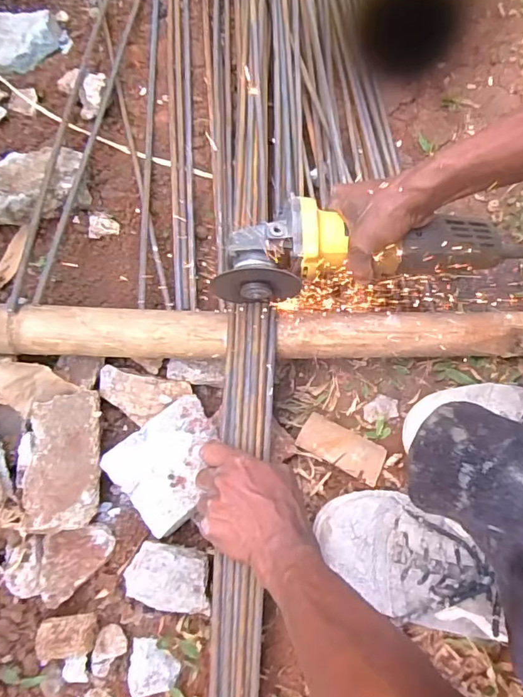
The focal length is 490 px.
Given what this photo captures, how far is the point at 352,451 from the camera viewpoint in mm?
500

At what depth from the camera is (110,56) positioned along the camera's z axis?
2.267 ft

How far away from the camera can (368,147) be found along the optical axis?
2.022 feet

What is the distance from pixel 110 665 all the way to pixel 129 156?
1.830 ft

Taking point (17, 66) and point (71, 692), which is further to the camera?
point (17, 66)

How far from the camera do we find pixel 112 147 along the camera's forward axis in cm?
64.5

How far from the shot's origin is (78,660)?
0.470 m

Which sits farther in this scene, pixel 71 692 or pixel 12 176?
pixel 12 176

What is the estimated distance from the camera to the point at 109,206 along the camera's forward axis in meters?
0.623

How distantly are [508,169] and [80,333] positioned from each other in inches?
16.31

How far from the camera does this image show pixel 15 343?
513 mm

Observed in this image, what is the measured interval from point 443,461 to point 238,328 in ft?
1.254

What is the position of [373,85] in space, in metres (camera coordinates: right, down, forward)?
(0.153, -0.353, 0.650)

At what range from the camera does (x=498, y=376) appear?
51.4cm

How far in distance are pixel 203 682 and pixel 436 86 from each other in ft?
2.450

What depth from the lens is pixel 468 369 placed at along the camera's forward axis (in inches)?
20.43

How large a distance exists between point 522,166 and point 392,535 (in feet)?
1.079

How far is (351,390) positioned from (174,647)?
0.300 metres

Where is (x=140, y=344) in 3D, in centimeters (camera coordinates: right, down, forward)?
(-11.7, -0.4, 50.6)

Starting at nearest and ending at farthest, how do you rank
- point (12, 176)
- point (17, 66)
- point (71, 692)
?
point (71, 692), point (12, 176), point (17, 66)

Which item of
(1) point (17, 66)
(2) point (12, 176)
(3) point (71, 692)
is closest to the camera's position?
(3) point (71, 692)

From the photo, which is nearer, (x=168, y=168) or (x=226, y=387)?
(x=226, y=387)

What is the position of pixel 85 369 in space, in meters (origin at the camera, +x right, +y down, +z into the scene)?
(-0.184, 0.022, 0.548)
